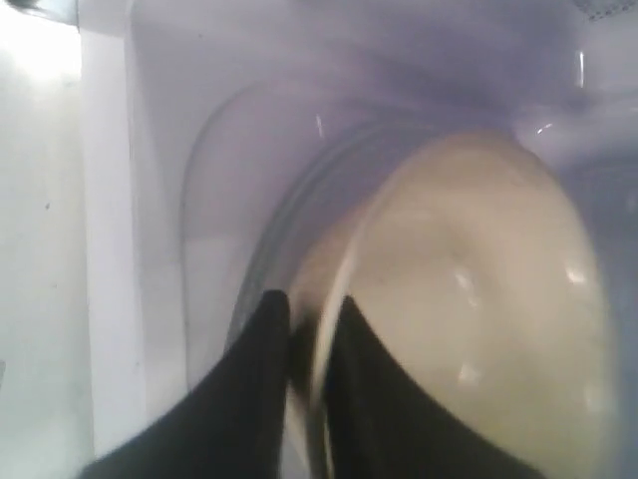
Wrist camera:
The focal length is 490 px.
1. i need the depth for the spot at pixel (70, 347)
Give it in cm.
about 16.0cm
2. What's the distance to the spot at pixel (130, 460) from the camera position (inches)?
about 2.4in
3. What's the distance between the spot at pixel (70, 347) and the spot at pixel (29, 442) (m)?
about 0.029m
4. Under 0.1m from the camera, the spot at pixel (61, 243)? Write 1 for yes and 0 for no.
0
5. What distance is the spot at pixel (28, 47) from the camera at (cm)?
about 16.3cm
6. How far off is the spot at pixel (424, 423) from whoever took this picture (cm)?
about 7.1cm
